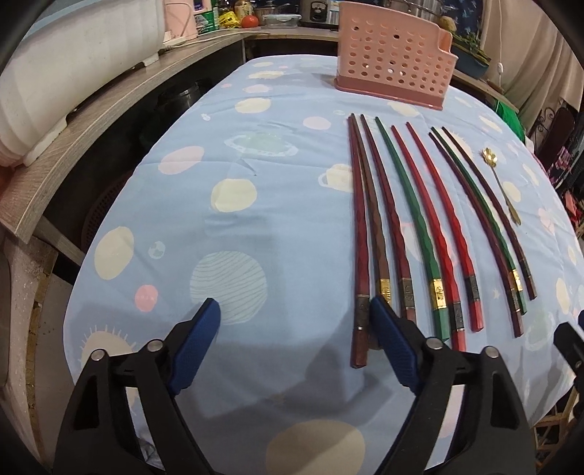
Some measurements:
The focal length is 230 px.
Where along the depth axis is the surface at <212, 398>, counting from the camera?
(a) 5cm (b) 9cm (c) 19cm (d) 37cm
(b)
I'm trying to tell which is farther from the camera, the blue tablecloth at <256, 227> or the surface at <284, 61>.
(a) the blue tablecloth at <256, 227> (b) the surface at <284, 61>
(b)
Depth check: is the surface at <235, 186> in front of the surface at <342, 322> from the camera's point of view?
(a) No (b) Yes
(a)
